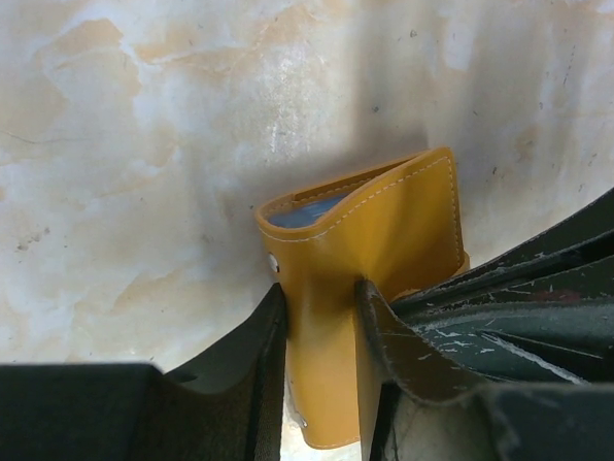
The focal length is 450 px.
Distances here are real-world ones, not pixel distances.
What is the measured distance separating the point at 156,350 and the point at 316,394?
0.058m

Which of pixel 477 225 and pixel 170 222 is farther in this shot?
pixel 477 225

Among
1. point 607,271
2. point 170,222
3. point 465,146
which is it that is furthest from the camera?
point 465,146

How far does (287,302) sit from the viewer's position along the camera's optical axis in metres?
0.135

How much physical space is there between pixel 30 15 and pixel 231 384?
3.67 inches

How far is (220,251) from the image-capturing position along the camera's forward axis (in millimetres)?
141

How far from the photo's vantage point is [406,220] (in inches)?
5.62

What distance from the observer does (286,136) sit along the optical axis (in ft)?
0.447

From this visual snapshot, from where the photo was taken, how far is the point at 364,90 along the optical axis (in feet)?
0.463

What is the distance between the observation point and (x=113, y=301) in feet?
0.437

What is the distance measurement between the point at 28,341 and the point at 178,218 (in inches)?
2.13

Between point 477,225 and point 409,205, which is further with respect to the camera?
point 477,225

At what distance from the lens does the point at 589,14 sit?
0.552 ft

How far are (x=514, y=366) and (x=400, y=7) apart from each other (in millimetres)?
116

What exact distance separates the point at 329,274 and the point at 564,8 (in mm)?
134

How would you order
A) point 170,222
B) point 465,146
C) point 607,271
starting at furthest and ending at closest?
1. point 465,146
2. point 170,222
3. point 607,271

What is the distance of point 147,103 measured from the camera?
0.117m

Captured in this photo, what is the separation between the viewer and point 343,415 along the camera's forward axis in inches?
6.66

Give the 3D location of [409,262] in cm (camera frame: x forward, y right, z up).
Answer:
(15.0, 3.5, -1.1)

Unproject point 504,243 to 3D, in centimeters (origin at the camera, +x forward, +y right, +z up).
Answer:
(19.7, 8.9, -0.6)

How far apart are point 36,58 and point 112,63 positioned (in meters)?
0.016

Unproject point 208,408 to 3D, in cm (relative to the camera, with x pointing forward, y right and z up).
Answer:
(4.6, -1.0, -1.8)

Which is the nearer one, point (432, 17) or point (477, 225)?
point (432, 17)
